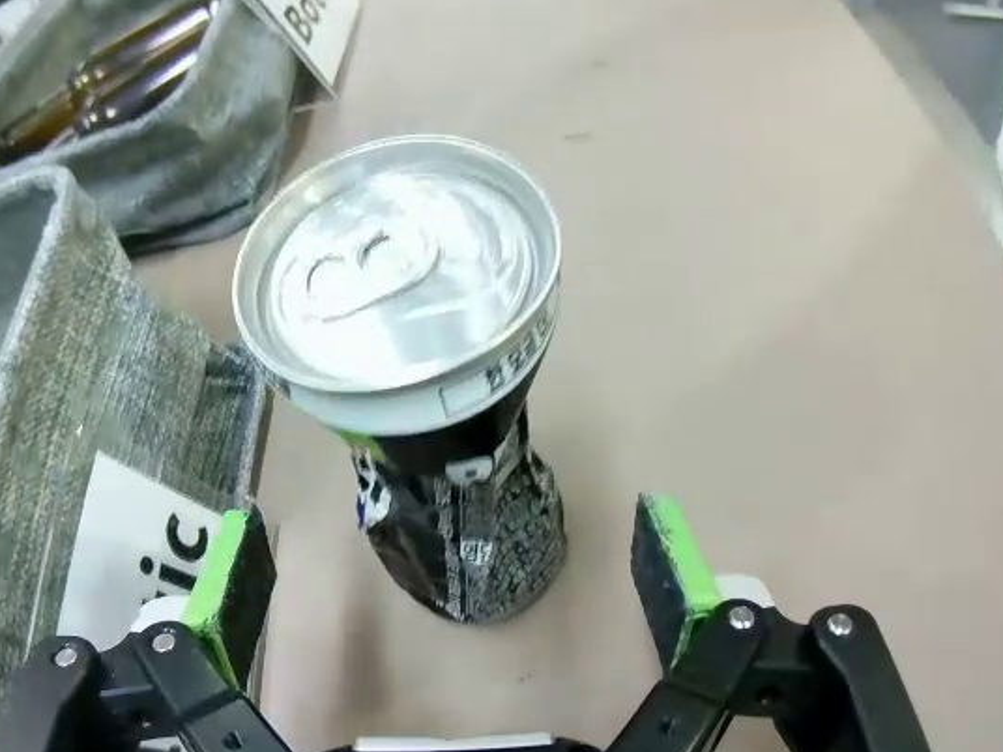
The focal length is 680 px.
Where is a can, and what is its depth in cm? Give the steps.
Position in the image: (395, 292)
Opposite edges: (270, 382), (532, 377)
Size in the image = √((532 − 270)² + (382 − 377)²) = 262 px
True size ≈ 4.0 cm
Depth = focal length × true size / size in the image = 680 × 4.0 / 262 = 10.4 cm
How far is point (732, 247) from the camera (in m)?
0.25
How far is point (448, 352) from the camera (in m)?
0.10
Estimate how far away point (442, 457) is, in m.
0.10
